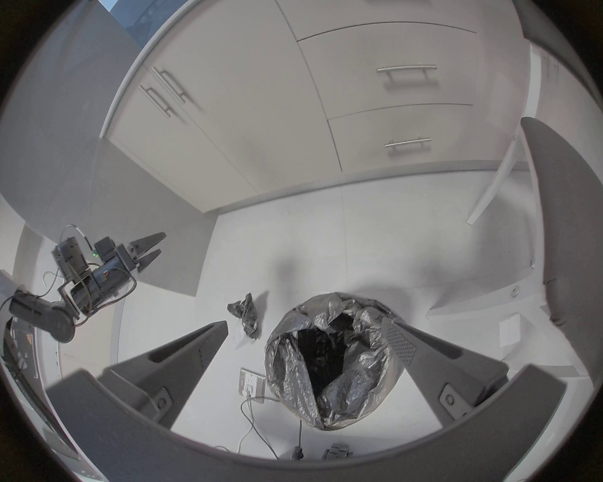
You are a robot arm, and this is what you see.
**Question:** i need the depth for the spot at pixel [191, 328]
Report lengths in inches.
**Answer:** Depth: 26.9in.

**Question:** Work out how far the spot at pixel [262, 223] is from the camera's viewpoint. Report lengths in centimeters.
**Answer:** Around 79.2cm.

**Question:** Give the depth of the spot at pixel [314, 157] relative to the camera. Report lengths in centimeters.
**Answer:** About 52.2cm from the camera.

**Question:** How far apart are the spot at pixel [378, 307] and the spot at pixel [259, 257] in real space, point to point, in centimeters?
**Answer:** roughly 55.2cm

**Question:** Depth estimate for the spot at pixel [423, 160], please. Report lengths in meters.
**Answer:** Around 0.456m.

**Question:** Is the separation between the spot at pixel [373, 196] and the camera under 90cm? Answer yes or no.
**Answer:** Yes

